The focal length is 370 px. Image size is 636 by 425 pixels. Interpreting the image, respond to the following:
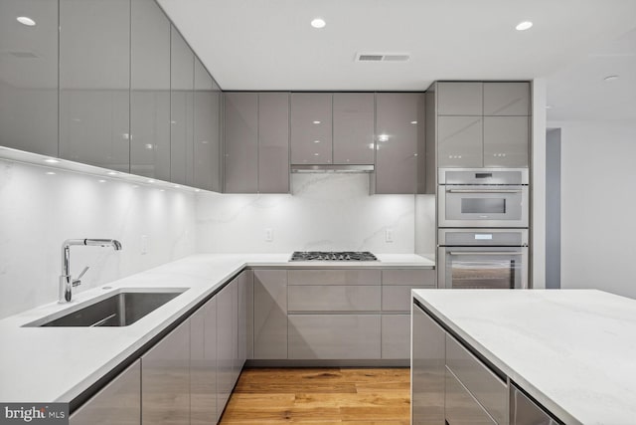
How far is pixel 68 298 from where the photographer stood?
168cm

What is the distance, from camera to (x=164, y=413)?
142cm

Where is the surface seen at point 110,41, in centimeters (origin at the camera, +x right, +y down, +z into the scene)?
(-84, -69, 151)

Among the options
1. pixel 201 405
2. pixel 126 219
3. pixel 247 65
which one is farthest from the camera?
pixel 247 65

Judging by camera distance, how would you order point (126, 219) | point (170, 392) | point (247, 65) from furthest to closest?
point (247, 65) > point (126, 219) > point (170, 392)

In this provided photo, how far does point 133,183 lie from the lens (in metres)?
2.44

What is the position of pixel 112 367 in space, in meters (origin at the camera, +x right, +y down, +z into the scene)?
(-0.57, 0.43, 1.04)

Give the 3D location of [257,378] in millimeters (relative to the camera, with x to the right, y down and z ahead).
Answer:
(-488, 1347, 3029)

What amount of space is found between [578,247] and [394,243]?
121 inches

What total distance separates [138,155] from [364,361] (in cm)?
246

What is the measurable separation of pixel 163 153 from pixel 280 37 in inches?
41.5

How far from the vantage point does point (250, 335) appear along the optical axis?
10.3 feet

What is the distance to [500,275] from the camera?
3188 millimetres

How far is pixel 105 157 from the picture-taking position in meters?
1.49

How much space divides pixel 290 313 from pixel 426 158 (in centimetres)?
184

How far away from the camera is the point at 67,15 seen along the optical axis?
124 centimetres

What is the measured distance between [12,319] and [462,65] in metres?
3.09

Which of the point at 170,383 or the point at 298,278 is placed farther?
the point at 298,278

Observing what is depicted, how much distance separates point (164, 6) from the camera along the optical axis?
6.65ft

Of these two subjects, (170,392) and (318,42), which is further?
(318,42)

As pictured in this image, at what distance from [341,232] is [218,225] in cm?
125

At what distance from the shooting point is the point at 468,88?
319 centimetres
